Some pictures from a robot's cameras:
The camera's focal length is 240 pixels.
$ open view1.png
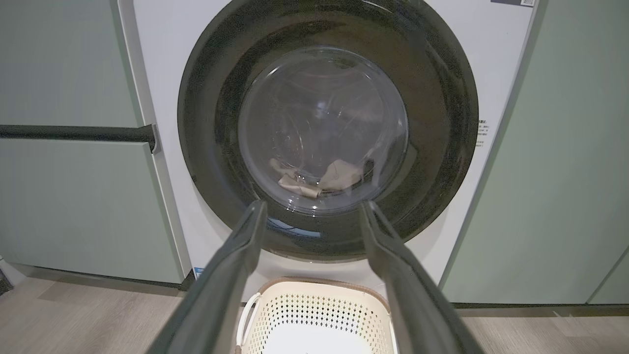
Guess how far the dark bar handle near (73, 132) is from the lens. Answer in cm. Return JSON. {"answer_cm": 45.2}
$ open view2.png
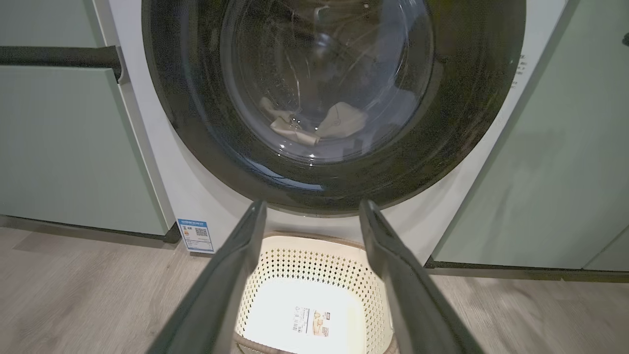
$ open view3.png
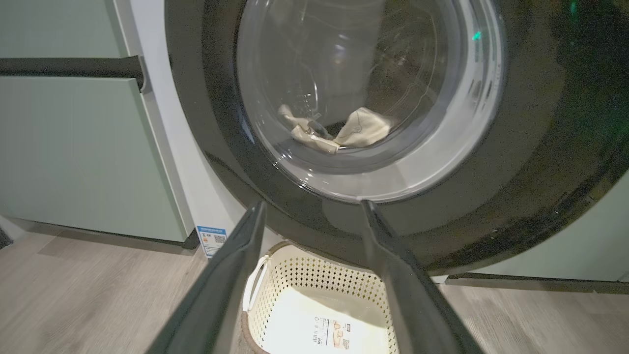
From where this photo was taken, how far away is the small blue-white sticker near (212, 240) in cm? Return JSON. {"answer_cm": 55.7}
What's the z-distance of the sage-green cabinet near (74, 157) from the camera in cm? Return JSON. {"answer_cm": 45.6}
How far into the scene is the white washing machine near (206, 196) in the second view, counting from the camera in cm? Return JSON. {"answer_cm": 48.4}
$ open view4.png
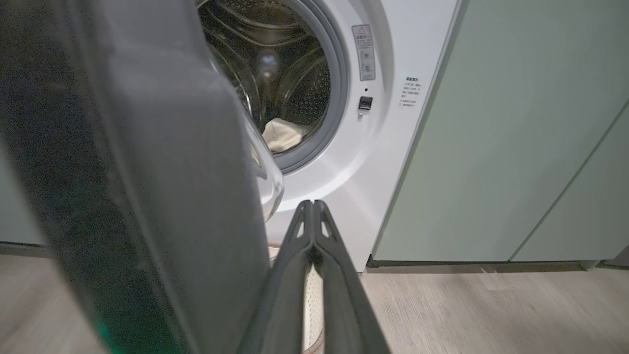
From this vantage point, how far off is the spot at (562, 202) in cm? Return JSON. {"answer_cm": 55.6}
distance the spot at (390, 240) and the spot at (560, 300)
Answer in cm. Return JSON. {"answer_cm": 60.3}
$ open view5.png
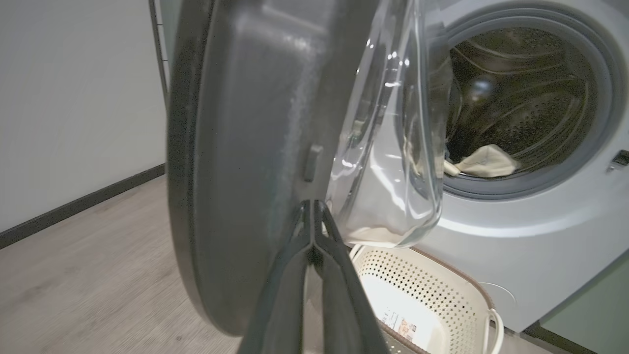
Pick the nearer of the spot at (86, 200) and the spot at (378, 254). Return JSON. {"answer": "spot at (378, 254)"}
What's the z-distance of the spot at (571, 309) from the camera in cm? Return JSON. {"answer_cm": 45.7}
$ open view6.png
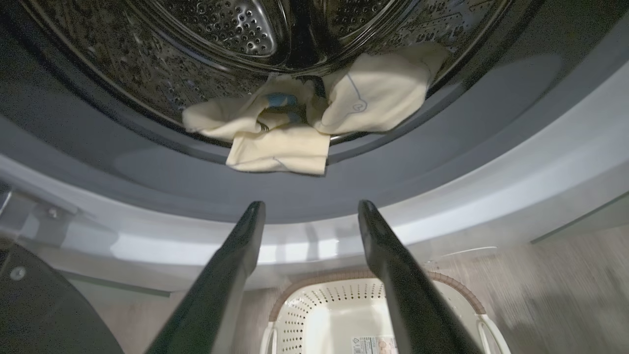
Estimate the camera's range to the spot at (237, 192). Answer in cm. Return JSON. {"answer_cm": 23.0}
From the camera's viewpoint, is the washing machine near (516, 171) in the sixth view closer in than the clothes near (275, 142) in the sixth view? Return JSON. {"answer": true}
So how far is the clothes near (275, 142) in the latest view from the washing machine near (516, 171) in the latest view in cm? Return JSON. {"answer_cm": 19.8}
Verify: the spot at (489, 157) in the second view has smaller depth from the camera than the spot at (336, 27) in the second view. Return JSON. {"answer": false}
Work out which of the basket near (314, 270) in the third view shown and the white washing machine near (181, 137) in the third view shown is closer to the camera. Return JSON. {"answer": "white washing machine"}
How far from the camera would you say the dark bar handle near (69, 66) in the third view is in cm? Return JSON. {"answer_cm": 36.5}
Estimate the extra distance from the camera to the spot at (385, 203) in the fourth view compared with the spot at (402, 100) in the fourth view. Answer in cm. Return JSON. {"answer_cm": 12.7}
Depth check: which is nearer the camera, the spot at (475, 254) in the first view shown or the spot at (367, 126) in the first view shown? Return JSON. {"answer": "spot at (367, 126) in the first view shown"}
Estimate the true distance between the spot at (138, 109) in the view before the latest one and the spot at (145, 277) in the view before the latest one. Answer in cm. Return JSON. {"answer_cm": 53.2}
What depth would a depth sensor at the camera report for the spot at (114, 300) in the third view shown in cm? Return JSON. {"answer_cm": 55.0}
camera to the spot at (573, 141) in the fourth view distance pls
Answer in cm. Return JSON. {"answer_cm": 46.1}
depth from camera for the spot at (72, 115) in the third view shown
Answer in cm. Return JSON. {"answer_cm": 40.2}
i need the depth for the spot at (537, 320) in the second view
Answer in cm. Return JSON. {"answer_cm": 54.8}
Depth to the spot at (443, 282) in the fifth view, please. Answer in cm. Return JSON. {"answer_cm": 55.9}
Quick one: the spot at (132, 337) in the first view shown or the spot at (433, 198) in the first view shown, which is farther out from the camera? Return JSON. {"answer": "spot at (132, 337) in the first view shown"}
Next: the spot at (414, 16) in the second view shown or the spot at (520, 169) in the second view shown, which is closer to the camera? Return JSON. {"answer": "spot at (414, 16) in the second view shown"}
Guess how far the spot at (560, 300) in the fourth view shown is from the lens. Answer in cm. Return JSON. {"answer_cm": 67.5}
